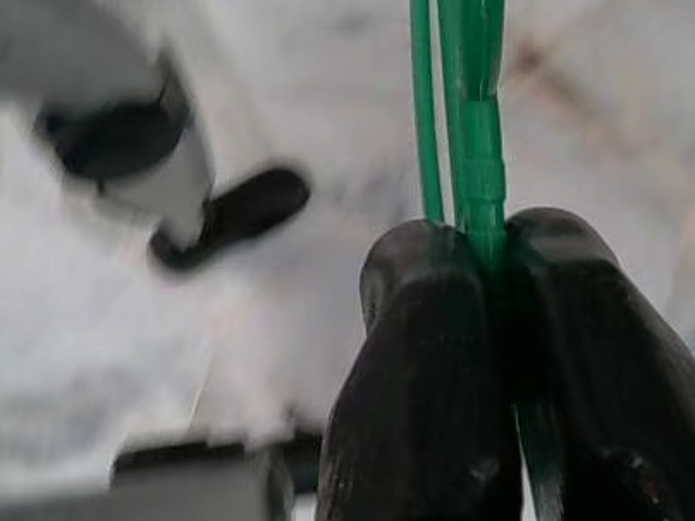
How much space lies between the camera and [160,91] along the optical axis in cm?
43.3

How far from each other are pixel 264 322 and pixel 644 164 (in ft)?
1.475

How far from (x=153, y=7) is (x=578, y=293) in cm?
83.4

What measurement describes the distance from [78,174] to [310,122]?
0.372m

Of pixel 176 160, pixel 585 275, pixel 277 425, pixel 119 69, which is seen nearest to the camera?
pixel 585 275

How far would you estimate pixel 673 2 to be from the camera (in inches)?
31.61

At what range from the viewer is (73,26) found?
0.347 meters

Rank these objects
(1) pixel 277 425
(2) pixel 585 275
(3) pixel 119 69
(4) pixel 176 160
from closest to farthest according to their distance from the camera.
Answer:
(2) pixel 585 275, (3) pixel 119 69, (4) pixel 176 160, (1) pixel 277 425

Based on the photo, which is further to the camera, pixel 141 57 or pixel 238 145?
pixel 238 145

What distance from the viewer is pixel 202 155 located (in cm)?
51.5

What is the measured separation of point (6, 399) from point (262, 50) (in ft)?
1.470

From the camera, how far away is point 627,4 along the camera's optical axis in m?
0.809

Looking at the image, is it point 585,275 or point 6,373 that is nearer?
point 585,275

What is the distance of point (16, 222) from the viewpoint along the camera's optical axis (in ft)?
2.532

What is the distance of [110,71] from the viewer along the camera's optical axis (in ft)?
1.262

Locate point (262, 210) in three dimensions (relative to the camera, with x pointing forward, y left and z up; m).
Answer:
(0.701, 0.082, 0.048)

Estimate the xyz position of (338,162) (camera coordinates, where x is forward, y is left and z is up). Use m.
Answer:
(0.736, 0.008, 0.101)

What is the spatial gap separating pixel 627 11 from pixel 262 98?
1.446 feet

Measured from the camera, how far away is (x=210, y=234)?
27.18 inches

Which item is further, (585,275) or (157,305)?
(157,305)

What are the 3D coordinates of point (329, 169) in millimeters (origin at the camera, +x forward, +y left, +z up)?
(735, 17, 94)

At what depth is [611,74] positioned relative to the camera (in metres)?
0.785

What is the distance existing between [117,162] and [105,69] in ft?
0.194
